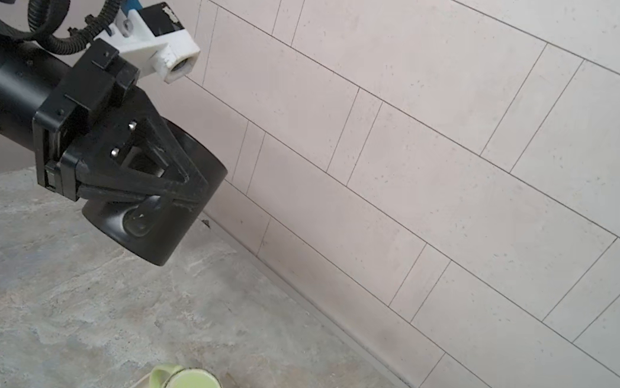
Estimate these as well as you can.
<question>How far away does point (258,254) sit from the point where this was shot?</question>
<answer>About 72.5 cm.</answer>
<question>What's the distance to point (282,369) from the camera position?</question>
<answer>About 55.7 cm.</answer>
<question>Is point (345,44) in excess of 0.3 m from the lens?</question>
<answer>Yep.</answer>
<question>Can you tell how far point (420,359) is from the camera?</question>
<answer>About 60.3 cm.</answer>
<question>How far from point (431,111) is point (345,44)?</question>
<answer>About 14.3 cm.</answer>
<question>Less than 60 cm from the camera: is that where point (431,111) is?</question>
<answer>Yep.</answer>
